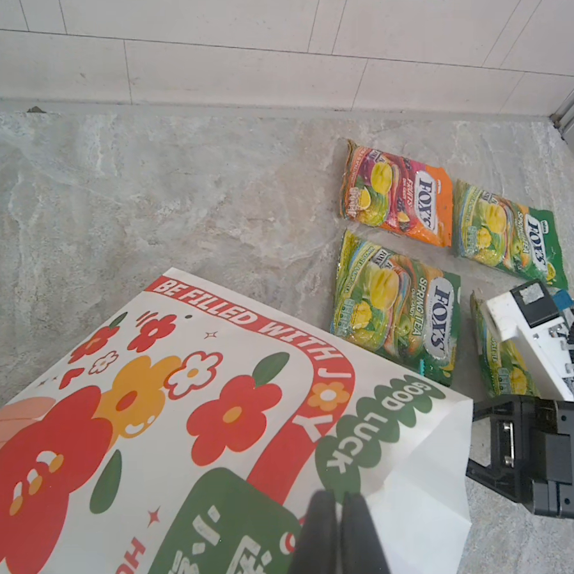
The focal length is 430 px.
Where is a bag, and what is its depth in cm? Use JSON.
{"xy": [396, 191], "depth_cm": 58.4}
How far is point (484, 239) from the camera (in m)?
0.595
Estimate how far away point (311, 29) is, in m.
0.576
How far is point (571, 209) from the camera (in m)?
0.710
